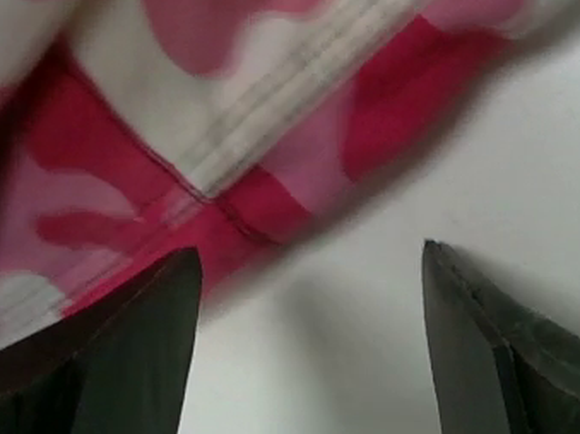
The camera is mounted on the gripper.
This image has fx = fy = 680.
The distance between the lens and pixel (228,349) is 7.7 inches.
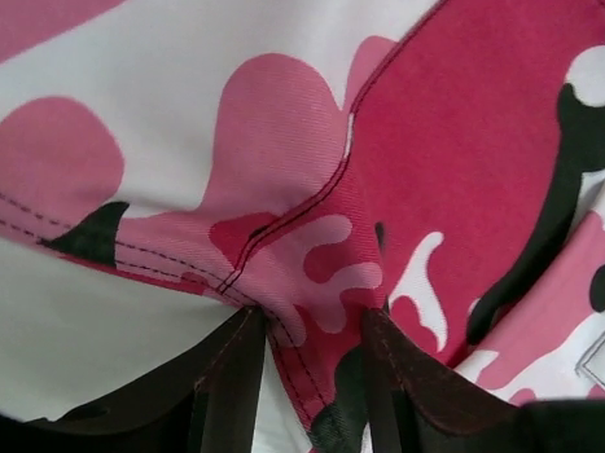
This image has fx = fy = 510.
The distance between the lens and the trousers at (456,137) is 6.6 inches.
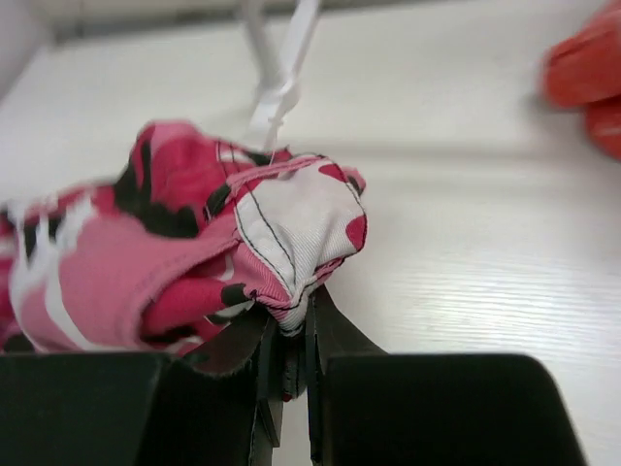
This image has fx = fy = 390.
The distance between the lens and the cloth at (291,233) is 4.3 inches.
